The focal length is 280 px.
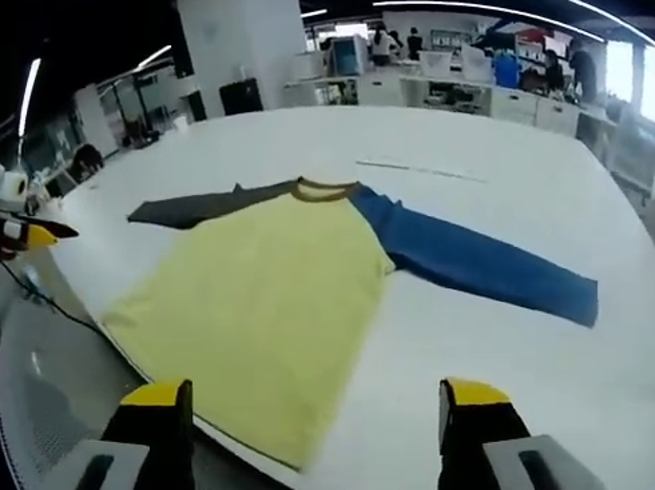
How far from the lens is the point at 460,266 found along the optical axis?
33.0 centimetres

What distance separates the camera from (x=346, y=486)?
161mm

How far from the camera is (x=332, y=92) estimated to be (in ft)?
10.609

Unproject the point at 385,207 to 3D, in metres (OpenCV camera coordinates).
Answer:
(0.094, -0.061, 0.450)

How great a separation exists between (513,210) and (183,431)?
51.9 cm

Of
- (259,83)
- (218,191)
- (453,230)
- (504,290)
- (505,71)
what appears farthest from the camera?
(259,83)

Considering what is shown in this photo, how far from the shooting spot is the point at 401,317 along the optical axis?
289 mm

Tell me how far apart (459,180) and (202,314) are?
50.2 cm

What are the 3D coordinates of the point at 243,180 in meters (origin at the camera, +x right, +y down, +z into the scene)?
(-0.195, -0.153, 0.634)

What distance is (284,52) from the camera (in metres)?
2.664

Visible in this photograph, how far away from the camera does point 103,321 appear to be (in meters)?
0.333

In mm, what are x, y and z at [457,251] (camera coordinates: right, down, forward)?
(174, 7, 350)

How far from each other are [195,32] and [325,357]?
3.738 metres

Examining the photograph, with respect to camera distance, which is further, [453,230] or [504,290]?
[453,230]

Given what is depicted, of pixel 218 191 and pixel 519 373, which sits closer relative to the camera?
pixel 519 373

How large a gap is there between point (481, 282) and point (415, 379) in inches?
5.96

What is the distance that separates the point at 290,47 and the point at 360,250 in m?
3.349

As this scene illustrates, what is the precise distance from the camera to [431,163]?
0.578m

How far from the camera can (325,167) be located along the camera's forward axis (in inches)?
24.32

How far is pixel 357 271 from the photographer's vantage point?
1.143ft

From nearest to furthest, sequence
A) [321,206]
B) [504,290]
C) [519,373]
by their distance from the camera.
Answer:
[519,373] < [504,290] < [321,206]

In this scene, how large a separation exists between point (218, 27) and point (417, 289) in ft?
11.185

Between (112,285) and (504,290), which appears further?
(112,285)
